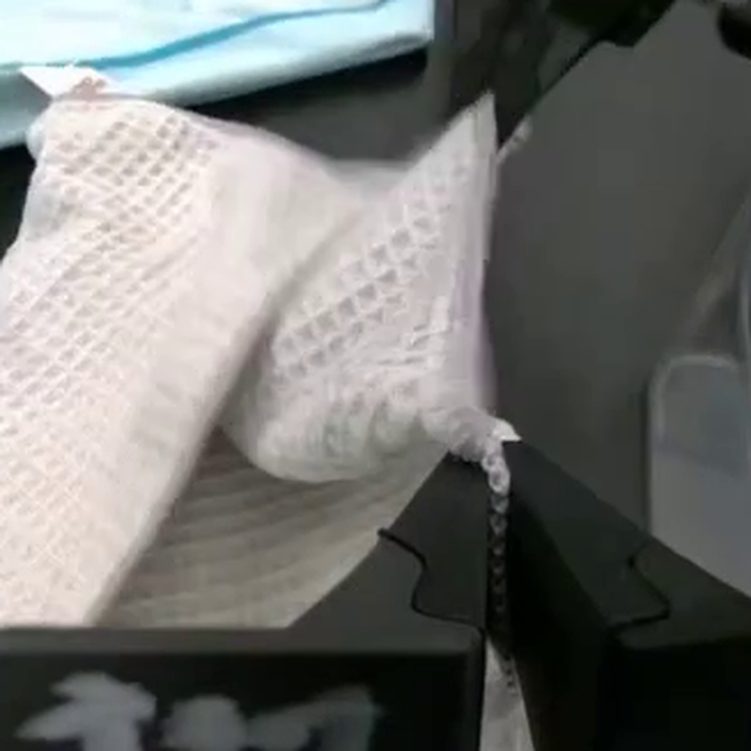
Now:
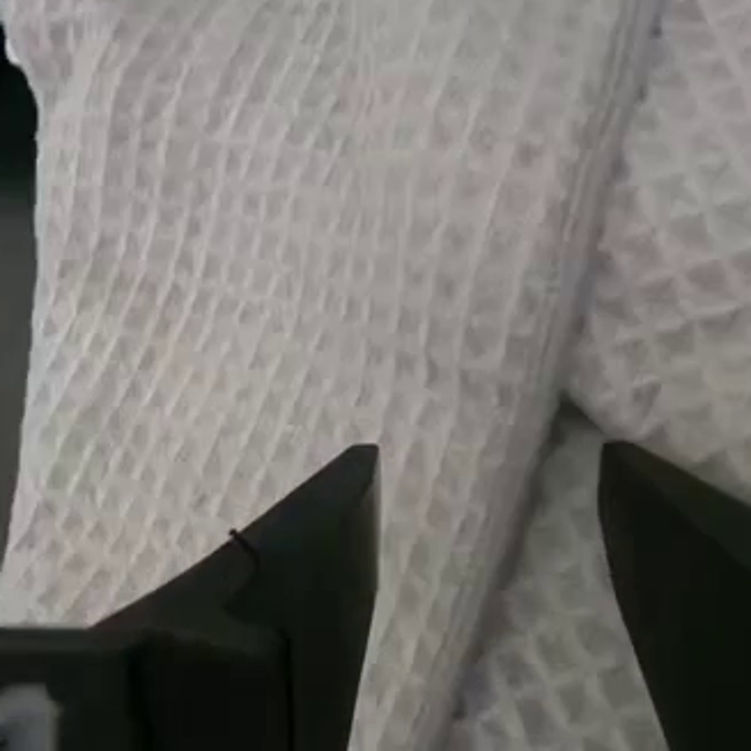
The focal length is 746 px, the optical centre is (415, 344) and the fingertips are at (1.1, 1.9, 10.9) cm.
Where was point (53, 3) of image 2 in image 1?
[72, 192]
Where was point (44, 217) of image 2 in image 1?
out of view
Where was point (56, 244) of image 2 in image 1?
out of view
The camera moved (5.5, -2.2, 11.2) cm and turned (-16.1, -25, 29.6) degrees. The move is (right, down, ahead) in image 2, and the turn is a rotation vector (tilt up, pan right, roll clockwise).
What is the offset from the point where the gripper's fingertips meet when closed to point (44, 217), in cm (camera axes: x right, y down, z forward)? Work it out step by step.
Match in image 1: out of view, so can't triangulate
Depth: about 16.5 cm
Right of the camera = (x - centre x) * depth / focal length = (44 - 415) * 16.5 / 746 = -8.2 cm
Down from the camera = (y - centre y) * depth / focal length = (217 - 344) * 16.5 / 746 = -2.8 cm
From the fingertips = (right, down, depth) - fingertips = (-8.2, -2.8, 16.5) - (1.1, 1.9, 10.9) = (-9.3, -4.7, 5.6) cm
Between the fingers? no
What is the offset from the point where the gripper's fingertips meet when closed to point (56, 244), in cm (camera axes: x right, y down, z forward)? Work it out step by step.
Match in image 1: out of view, so can't triangulate
Depth: about 16.3 cm
Right of the camera = (x - centre x) * depth / focal length = (56 - 415) * 16.3 / 746 = -7.8 cm
Down from the camera = (y - centre y) * depth / focal length = (244 - 344) * 16.3 / 746 = -2.2 cm
From the fingertips = (right, down, depth) - fingertips = (-7.8, -2.2, 16.3) - (1.1, 1.9, 10.9) = (-8.9, -4.1, 5.4) cm
Between the fingers? no
